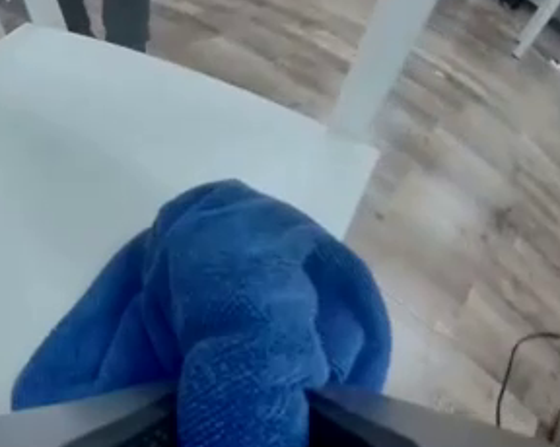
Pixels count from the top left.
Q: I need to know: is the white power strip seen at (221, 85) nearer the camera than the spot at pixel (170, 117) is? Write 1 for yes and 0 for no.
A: The camera can't see the white power strip from here.
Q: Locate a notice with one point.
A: I can't spot any notice.
